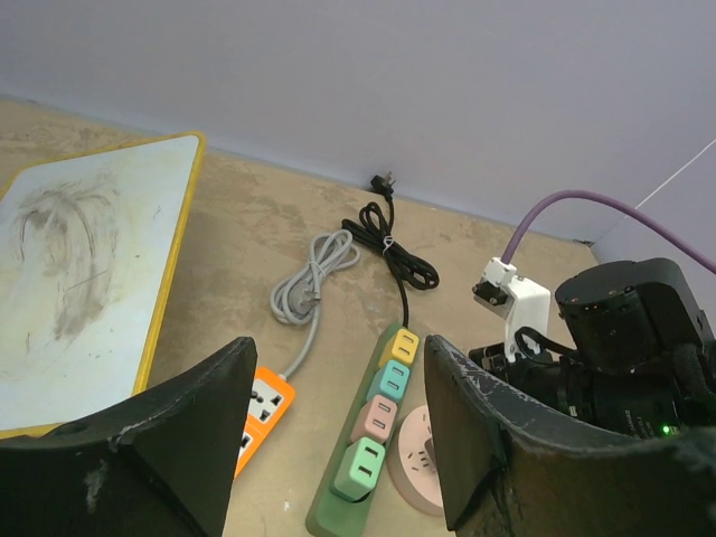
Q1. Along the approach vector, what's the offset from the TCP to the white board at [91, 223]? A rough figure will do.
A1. 0.21 m.

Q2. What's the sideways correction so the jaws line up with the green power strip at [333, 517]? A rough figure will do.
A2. Left 0.02 m.

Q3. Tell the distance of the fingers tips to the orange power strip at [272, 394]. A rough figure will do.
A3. 0.30 m.

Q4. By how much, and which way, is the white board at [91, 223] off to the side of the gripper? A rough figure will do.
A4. Left 0.23 m.

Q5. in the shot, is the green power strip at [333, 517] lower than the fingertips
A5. Yes.

